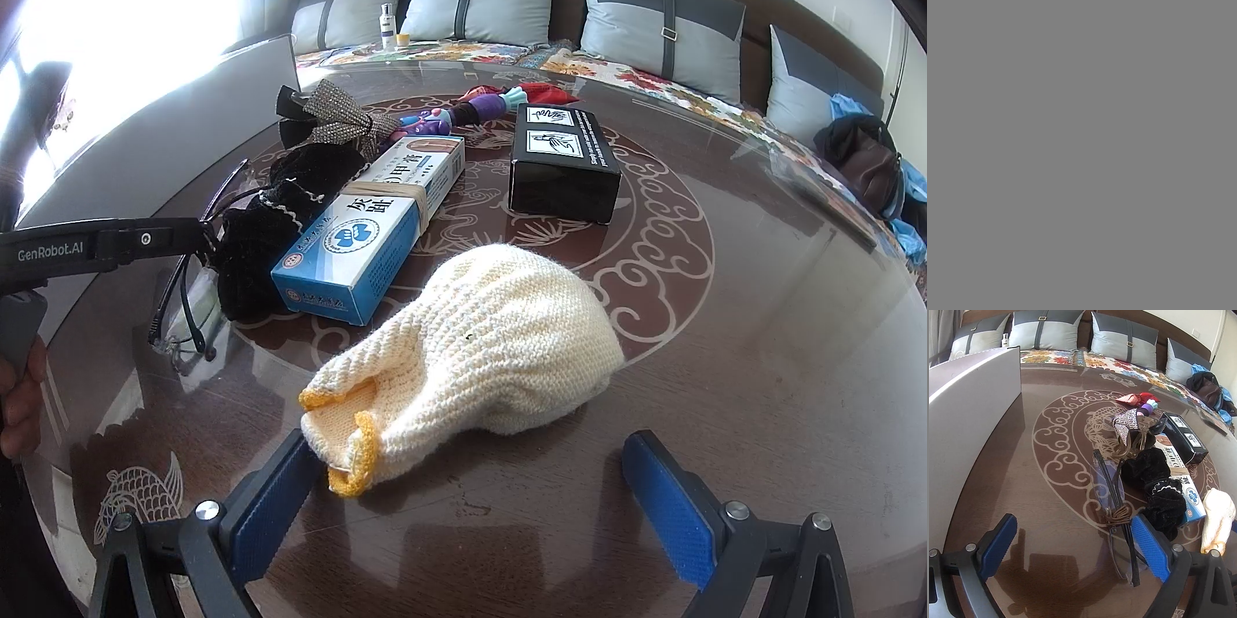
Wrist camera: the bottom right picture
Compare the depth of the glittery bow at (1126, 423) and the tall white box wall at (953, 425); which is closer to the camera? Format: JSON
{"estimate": "tall white box wall"}

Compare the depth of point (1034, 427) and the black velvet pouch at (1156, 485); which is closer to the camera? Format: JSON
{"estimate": "black velvet pouch at (1156, 485)"}

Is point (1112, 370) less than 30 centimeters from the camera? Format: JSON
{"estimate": false}

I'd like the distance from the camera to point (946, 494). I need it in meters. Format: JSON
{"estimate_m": 0.100}

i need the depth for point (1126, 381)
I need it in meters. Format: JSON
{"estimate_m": 0.406}

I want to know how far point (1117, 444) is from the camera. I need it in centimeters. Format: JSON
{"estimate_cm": 21.1}

